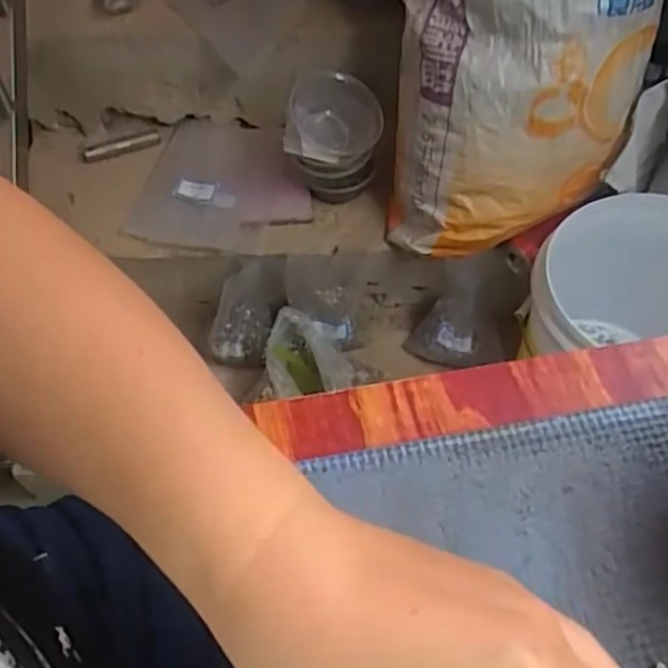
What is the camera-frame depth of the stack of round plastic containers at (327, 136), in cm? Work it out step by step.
Edge pixels: (333, 71), (333, 202)
Real size parallel to the image plane ~ 18.2 cm
Size in pixels = 202 - 71 = 131 px
Focal length ~ 700 px
Distance from the camera = focal length * real size / size in pixels = 700 * 18.2 / 131 = 97.3 cm
